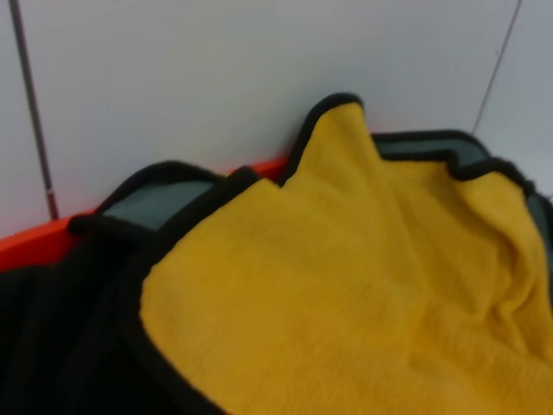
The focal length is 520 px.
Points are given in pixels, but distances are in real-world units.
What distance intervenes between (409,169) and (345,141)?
6.3cm

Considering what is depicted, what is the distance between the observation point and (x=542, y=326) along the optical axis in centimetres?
33.1

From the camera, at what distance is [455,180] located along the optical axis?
1.163ft

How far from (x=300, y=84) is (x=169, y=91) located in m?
0.087

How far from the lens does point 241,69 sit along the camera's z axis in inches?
11.86

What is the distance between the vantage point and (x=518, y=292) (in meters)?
0.338

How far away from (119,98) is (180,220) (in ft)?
0.251

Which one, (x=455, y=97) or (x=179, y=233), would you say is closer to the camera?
(x=179, y=233)

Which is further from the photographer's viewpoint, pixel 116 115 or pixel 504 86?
pixel 504 86

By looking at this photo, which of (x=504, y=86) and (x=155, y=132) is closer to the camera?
(x=155, y=132)

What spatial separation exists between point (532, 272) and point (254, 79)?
0.213 m

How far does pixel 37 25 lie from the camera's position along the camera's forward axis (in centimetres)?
23.3

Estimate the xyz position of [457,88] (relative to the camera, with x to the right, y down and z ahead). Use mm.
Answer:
(146, -95, 416)

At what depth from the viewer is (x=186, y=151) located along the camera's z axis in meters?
0.312

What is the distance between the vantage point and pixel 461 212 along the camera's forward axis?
1.158 ft

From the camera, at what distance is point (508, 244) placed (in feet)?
1.128

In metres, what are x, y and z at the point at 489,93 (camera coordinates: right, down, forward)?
(0.182, -0.097, 0.443)

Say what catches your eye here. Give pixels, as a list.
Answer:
- towel [60, 346]
